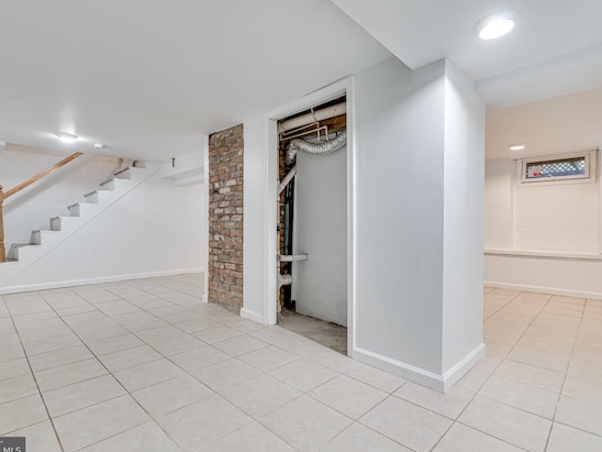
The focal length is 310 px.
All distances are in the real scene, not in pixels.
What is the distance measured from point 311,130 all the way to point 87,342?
10.0ft

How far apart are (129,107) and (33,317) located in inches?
105

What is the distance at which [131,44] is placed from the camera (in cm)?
209

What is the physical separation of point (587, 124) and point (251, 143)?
3.90 m

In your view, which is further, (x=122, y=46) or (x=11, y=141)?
(x=11, y=141)

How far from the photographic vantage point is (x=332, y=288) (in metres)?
3.44

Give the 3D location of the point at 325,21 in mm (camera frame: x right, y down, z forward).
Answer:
(146, -1209, 1816)

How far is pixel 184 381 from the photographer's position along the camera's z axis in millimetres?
2097

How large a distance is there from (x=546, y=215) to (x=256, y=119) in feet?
16.3

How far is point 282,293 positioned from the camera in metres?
3.94

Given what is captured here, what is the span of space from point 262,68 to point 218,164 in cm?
191

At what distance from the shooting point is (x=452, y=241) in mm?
2066

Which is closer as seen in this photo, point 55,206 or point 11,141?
point 11,141

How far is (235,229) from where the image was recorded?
378 centimetres

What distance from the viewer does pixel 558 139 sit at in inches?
162

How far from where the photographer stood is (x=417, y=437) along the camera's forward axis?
1.54 m

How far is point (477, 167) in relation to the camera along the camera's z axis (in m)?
2.38

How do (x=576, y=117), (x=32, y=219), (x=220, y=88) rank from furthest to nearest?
(x=32, y=219)
(x=576, y=117)
(x=220, y=88)

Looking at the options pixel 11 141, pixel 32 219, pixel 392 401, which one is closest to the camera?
pixel 392 401

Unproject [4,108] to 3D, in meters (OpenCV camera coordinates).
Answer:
(-3.14, -1.25, 3.25)

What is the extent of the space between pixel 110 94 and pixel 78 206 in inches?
136

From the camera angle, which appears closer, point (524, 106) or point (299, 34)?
point (299, 34)

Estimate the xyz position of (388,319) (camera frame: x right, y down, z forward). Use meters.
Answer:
(0.64, 0.68, 2.23)
